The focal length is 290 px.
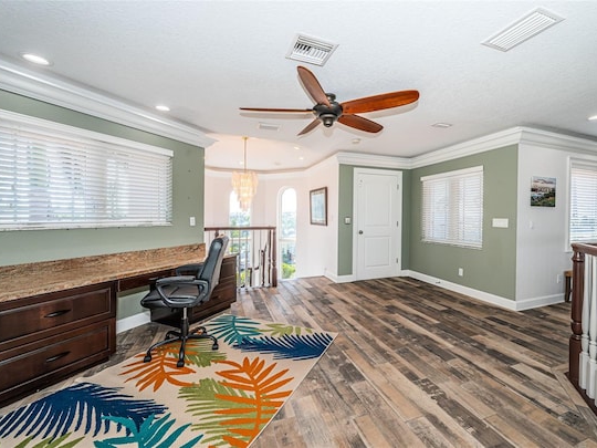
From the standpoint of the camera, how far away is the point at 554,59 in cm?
205

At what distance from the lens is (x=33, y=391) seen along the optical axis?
2257 mm

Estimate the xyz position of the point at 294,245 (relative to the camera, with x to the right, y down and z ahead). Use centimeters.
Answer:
(-6, 59, 808)

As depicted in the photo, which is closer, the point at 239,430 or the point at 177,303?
the point at 239,430

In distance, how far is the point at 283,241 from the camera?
826 cm

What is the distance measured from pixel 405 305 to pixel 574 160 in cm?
344

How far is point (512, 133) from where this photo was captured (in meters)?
3.70

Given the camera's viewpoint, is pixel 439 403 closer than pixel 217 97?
Yes

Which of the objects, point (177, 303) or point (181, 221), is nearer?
point (177, 303)

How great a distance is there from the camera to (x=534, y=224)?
3.82 metres

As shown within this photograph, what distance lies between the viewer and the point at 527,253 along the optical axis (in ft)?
12.4

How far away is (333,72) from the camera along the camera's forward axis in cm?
239

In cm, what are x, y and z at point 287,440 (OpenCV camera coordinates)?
(-5, 127, 168)

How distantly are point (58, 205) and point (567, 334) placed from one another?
214 inches

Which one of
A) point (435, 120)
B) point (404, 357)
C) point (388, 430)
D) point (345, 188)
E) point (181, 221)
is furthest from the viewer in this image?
point (345, 188)

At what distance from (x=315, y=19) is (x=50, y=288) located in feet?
8.81

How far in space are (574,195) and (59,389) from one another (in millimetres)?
6602

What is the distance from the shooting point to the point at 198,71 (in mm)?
2514

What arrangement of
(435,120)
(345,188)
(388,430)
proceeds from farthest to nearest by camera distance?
(345,188)
(435,120)
(388,430)

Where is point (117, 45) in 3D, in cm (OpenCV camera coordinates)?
(-129, -129, 218)

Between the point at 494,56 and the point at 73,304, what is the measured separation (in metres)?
3.83

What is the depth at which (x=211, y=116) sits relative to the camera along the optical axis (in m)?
3.61

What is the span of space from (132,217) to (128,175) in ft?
1.62
